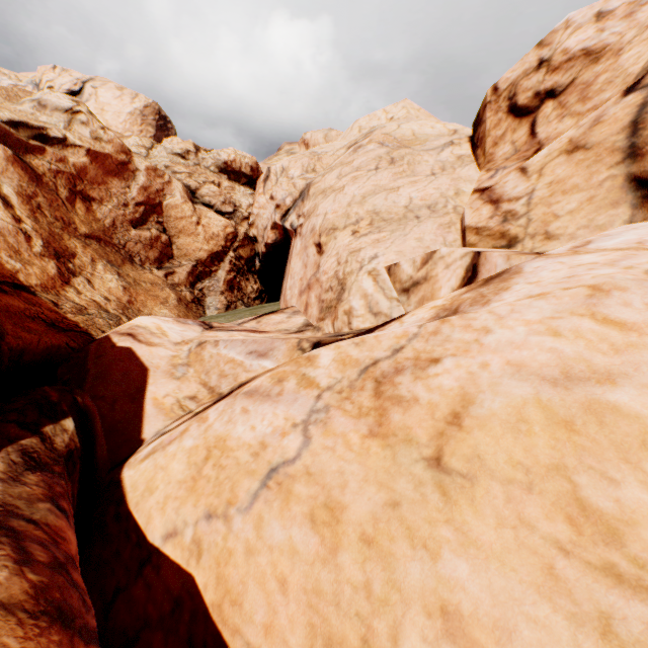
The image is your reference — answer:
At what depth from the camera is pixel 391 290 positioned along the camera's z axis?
27.9ft

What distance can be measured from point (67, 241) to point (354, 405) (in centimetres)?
1344

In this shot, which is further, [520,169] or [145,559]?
[520,169]

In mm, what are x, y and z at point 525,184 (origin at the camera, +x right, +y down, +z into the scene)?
(4968, -3424, 7969)

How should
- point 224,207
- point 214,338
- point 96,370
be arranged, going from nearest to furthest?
point 96,370 → point 214,338 → point 224,207

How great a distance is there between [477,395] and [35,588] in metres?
3.82

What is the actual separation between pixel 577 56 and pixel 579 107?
204 cm

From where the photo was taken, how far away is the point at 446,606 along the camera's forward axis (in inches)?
103

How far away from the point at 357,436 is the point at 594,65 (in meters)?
11.8

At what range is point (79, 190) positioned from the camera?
1346 cm

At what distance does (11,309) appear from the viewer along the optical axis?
9.14m

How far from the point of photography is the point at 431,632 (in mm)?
2562

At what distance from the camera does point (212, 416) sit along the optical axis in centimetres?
557

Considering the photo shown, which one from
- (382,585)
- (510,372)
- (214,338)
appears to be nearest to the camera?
(382,585)

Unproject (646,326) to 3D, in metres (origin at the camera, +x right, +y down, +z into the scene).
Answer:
(3.31, 0.03, 3.32)

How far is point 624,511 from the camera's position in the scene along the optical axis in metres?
2.58

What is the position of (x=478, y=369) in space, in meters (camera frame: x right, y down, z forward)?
(1.83, 0.53, 3.84)

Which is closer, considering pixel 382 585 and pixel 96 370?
pixel 382 585

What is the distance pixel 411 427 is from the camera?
3.75m

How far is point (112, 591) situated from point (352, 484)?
3.28 meters

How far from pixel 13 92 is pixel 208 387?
96.7 ft

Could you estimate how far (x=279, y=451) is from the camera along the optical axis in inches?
171
